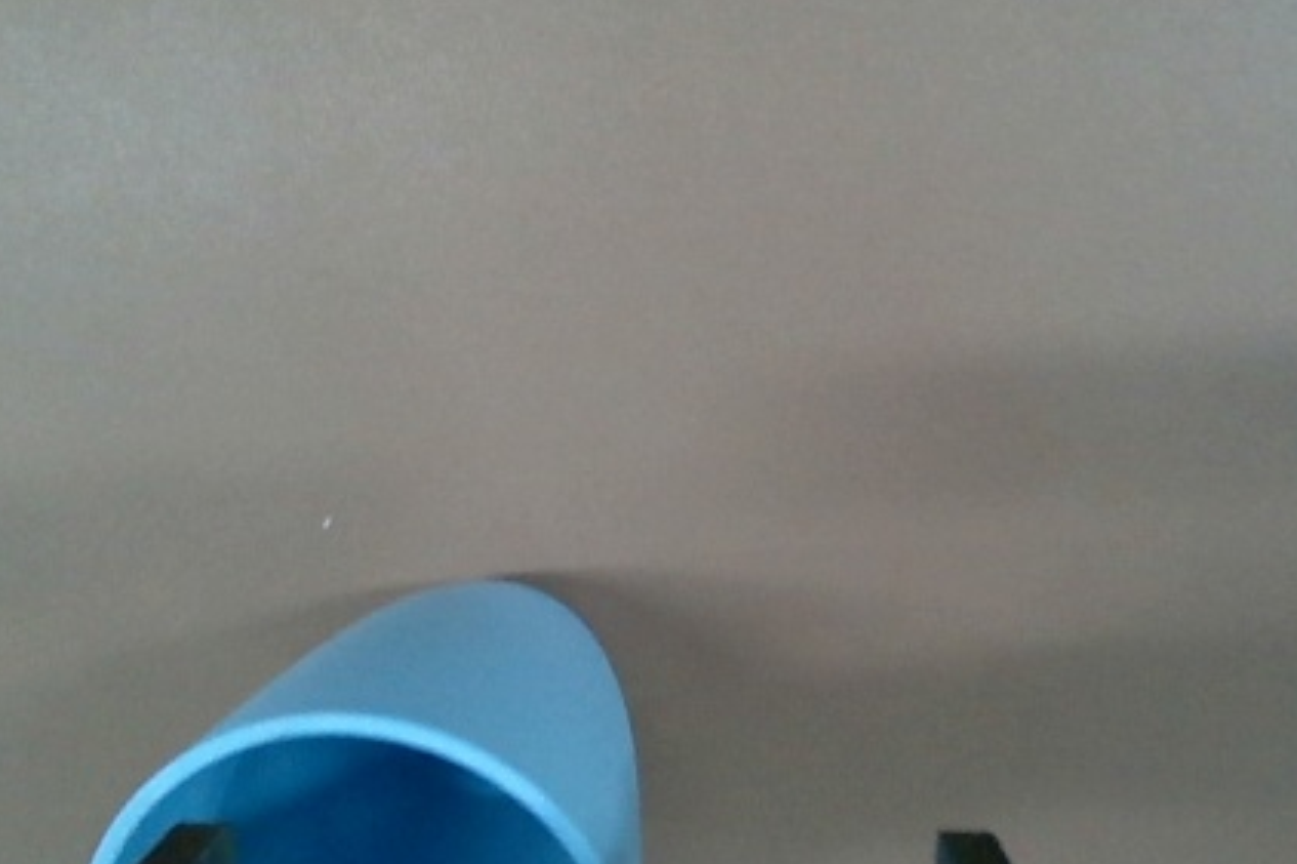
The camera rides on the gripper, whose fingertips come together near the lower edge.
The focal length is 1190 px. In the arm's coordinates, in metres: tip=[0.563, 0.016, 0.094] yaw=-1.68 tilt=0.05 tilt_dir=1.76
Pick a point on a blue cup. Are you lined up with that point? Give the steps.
Blue cup: at (425, 788)
Where the gripper would land: (600, 842)
Error right in the image: about -0.050 m
Error up in the image: about -0.035 m, ignoring height (the point only appears above the landing spot because of the viewpoint)
Image right, in the arm's axes = (cos(yaw), sin(yaw)) = (cos(-1.68), sin(-1.68)) = (-0.109, -0.994)
Image up, in the arm's axes = (-sin(yaw), cos(yaw)) = (0.994, -0.109)
Move = error right * image right + error up * image up = -0.050 * (-0.109, -0.994) + (-0.035) * (0.994, -0.109) = (-0.029, 0.054) m
Target = tip + move = (0.563, 0.016) + (-0.029, 0.054) = (0.534, 0.070) m
Distance to move = sqrt((-0.029)^2 + 0.054^2) = 0.061 m
Lined up (within 0.02 m)? 0.061 >= 0.02, so no
